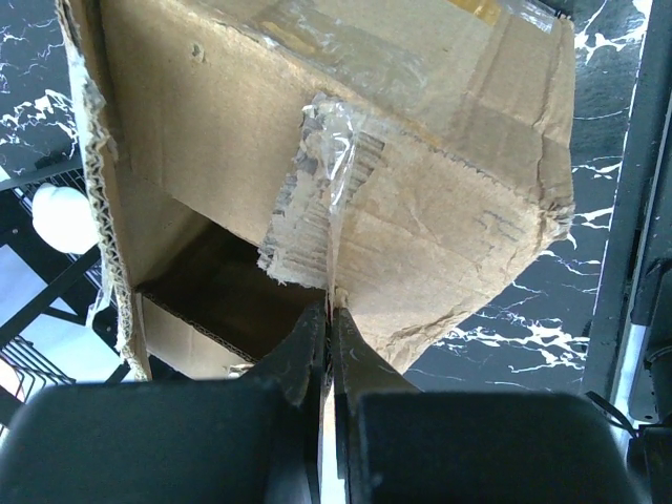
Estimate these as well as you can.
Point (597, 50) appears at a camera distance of 222 mm.
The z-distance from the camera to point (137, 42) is 118 mm.
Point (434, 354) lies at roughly 458 mm from the camera.
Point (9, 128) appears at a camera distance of 482 mm.
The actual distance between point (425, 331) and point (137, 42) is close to 131 mm.
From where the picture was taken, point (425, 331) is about 148 mm away.
